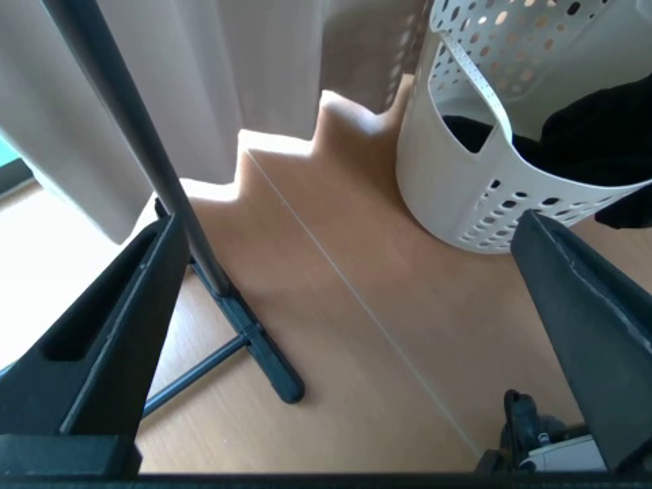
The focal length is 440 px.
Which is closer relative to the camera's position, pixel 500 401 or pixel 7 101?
pixel 7 101

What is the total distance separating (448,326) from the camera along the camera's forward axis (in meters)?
0.747

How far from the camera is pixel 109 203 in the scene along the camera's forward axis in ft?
2.077

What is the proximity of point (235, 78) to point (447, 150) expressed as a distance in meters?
0.349

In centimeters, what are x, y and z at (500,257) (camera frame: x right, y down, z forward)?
(31.2, 2.3, 80.5)

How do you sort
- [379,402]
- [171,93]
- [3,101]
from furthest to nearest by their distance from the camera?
[379,402], [171,93], [3,101]

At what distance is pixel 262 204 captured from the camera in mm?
808

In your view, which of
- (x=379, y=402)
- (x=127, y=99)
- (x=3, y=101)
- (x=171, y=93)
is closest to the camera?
(x=127, y=99)

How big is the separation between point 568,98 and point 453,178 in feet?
1.209

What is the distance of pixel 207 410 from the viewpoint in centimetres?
66.6

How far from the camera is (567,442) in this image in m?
0.456

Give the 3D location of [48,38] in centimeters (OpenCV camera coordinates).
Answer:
(-27.9, -20.6, 43.9)

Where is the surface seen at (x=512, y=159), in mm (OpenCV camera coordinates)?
(195, -90, 470)

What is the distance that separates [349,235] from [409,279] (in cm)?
12.9

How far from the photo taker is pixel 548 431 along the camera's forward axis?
18.97 inches

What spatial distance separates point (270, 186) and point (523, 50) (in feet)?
1.643

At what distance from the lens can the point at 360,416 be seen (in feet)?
2.236

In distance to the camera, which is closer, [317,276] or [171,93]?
[171,93]

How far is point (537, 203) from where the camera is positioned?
1.756ft

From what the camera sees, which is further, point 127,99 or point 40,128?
point 40,128

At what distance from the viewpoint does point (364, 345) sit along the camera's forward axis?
28.48 inches

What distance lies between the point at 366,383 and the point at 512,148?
0.421 meters

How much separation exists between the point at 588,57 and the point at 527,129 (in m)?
0.166
